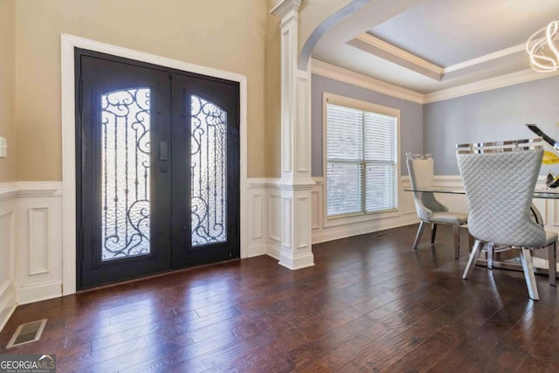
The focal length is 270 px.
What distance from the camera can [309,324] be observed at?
5.52ft

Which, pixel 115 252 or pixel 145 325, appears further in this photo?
pixel 115 252

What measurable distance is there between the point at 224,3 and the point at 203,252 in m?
2.66

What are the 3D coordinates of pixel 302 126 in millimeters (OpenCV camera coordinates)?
(240, -626, 2787)

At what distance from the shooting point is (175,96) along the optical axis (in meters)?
2.60

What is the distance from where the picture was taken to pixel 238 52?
2.97 metres

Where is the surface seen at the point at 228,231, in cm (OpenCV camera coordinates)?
(-57, 49, 298)

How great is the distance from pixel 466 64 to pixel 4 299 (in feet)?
19.7

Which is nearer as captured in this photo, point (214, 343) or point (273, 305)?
point (214, 343)

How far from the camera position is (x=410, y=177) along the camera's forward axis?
346cm

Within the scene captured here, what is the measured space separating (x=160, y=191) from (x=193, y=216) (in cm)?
41

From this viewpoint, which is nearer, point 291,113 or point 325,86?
point 291,113

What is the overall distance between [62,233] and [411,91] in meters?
5.53

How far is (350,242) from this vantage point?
3805 millimetres

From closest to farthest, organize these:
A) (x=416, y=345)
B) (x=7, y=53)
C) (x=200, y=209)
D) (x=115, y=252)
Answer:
(x=416, y=345) < (x=7, y=53) < (x=115, y=252) < (x=200, y=209)

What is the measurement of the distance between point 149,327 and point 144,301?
15.9 inches

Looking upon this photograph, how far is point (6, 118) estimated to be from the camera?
1787mm

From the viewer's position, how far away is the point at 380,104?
180 inches

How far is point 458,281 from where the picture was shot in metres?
2.34

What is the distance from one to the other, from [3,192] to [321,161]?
322 centimetres

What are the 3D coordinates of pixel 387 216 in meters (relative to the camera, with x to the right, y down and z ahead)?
(1.88, 0.52, 4.68)

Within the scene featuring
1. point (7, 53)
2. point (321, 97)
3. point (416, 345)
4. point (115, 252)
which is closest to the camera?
point (416, 345)

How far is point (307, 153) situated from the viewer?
111 inches
